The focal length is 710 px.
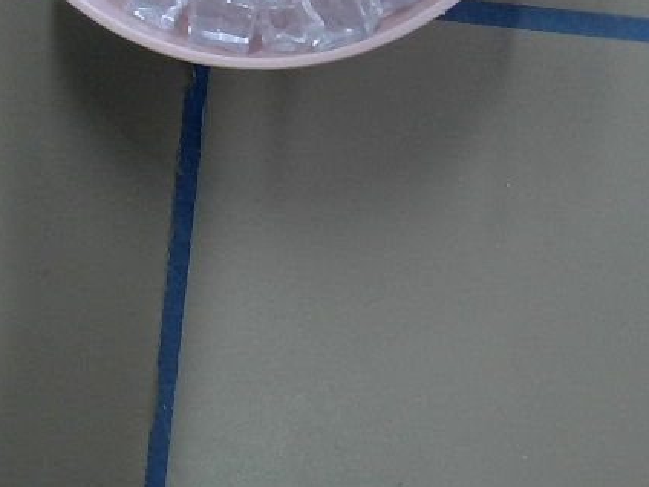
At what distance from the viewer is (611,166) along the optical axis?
1.072 ft

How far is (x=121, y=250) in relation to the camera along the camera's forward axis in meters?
0.329

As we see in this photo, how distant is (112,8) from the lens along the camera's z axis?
0.242m

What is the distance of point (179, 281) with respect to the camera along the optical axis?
33.1cm

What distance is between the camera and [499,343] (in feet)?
1.095

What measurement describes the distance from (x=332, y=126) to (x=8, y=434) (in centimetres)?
21.6

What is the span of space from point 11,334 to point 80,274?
1.78 inches

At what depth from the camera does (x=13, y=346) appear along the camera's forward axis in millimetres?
333

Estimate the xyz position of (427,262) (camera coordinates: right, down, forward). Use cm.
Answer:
(4.8, 0.9, 33.0)

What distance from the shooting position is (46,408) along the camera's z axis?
336mm

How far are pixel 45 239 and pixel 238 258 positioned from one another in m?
0.092

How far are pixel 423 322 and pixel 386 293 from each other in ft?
0.072

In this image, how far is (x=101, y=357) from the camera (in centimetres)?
33.4

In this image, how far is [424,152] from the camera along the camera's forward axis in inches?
12.83

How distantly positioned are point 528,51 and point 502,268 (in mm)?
98

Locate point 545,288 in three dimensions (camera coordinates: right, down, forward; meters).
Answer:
(0.102, 0.021, 0.332)

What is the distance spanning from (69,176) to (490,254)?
0.199 metres

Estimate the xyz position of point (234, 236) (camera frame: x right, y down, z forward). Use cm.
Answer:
(-4.2, -0.3, 32.9)
